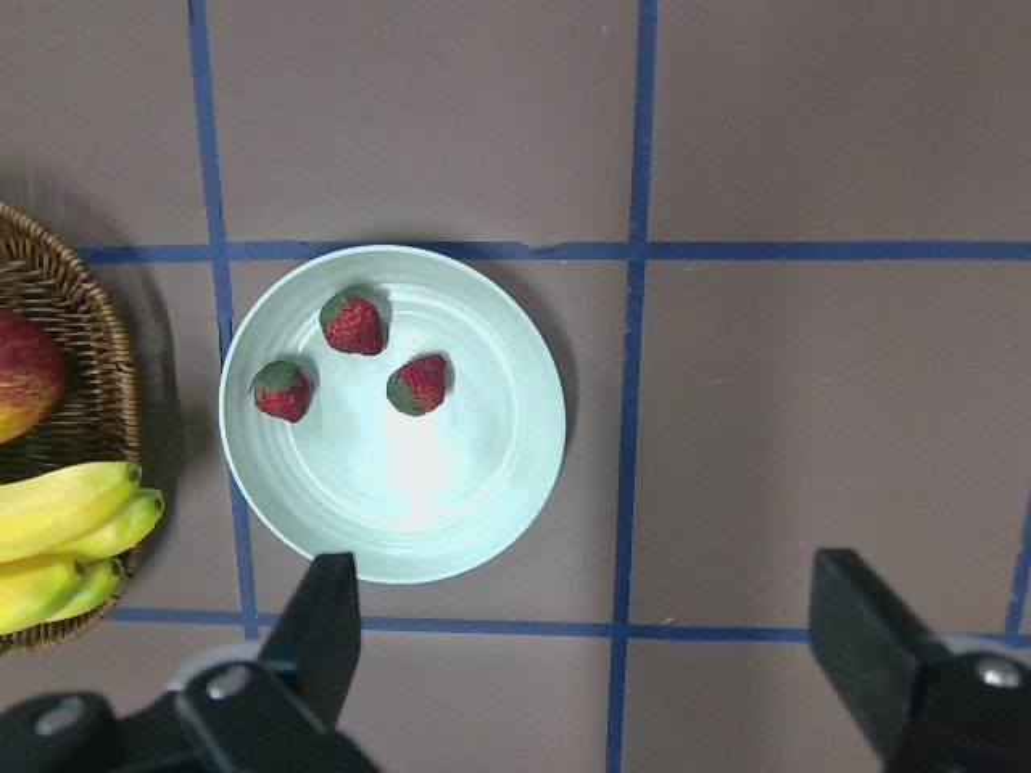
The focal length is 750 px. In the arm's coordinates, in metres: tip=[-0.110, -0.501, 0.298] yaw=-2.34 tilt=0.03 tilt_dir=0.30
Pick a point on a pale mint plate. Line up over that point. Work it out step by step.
Pale mint plate: at (484, 517)
Going straight down, the gripper lands at: (571, 356)
Offset right in the picture ≈ -0.053 m
Offset up in the picture ≈ -0.096 m
Picture right, in the arm's axes = (cos(yaw), sin(yaw)) = (cos(-2.34), sin(-2.34)) = (-0.696, -0.718)
Picture up, in the arm's axes = (-sin(yaw), cos(yaw)) = (0.718, -0.696)
Move = offset right * picture right + offset up * picture up = -0.053 * (-0.696, -0.718) + (-0.096) * (0.718, -0.696) = (-0.032, 0.105) m
New position = tip + move = (-0.110, -0.501) + (-0.032, 0.105) = (-0.142, -0.396) m
Distance to move = sqrt((-0.032)^2 + 0.105^2) = 0.110 m
Lined up already (within 0.02 m)? 0.110 >= 0.02, so no
